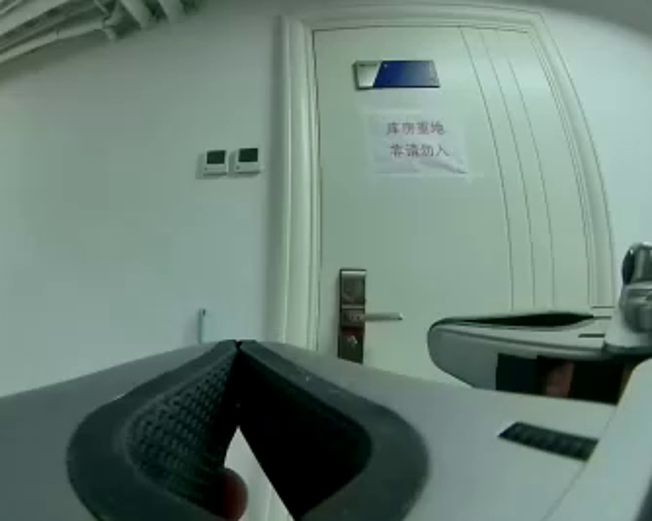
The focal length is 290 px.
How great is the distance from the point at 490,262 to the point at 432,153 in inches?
15.35

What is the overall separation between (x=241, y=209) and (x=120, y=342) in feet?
2.173

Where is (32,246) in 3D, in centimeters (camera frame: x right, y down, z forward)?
(-128.1, 0.0, 90.2)

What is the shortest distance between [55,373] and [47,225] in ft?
2.155

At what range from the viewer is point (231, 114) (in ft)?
3.080

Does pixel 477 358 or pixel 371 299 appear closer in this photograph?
pixel 477 358

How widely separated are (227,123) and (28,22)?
1.645 meters

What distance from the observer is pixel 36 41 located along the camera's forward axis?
30.13 inches

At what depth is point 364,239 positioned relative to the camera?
0.939 m

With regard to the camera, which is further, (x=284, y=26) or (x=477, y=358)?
(x=284, y=26)

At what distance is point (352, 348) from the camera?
924mm

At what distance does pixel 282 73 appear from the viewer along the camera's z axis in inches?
37.37

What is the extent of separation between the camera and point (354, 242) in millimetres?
939

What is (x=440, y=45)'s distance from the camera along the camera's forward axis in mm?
976

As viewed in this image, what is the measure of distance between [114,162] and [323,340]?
1031mm

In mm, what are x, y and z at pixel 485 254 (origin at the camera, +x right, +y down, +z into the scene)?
(502, -6, 945)

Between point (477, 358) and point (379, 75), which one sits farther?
point (379, 75)

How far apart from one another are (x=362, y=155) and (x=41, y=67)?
1.874 metres

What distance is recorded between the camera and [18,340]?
880 mm

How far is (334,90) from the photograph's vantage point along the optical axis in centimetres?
96.0

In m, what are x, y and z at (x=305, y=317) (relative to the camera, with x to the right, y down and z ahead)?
(-0.058, 0.171, 0.908)
